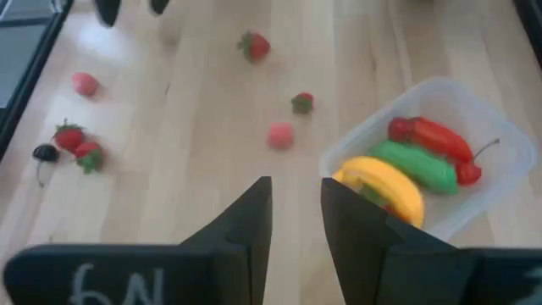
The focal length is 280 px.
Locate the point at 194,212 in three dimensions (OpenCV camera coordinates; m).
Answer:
(-0.087, 0.070, 0.318)

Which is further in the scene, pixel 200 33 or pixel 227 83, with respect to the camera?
pixel 200 33

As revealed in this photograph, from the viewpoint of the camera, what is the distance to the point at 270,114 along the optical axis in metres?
0.357

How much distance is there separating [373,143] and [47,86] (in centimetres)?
50.1

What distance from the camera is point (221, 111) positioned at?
0.370 metres

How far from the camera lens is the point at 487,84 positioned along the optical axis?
0.334m

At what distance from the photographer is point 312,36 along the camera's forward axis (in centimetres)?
40.1

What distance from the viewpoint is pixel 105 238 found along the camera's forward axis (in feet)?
1.045

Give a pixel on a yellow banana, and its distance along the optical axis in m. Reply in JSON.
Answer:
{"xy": [383, 188], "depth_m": 0.268}

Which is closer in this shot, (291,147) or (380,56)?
(291,147)

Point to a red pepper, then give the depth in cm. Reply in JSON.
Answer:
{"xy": [434, 135], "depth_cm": 28.6}

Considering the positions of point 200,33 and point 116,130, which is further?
point 200,33

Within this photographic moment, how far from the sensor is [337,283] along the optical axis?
26.9cm

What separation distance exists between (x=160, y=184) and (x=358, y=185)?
0.768 ft

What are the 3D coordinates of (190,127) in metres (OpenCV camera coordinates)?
(-0.106, -0.033, 0.366)

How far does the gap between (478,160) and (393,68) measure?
152 millimetres

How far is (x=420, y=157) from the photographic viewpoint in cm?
27.7

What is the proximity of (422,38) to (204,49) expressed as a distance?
315 millimetres

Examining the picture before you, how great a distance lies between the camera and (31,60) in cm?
45.8
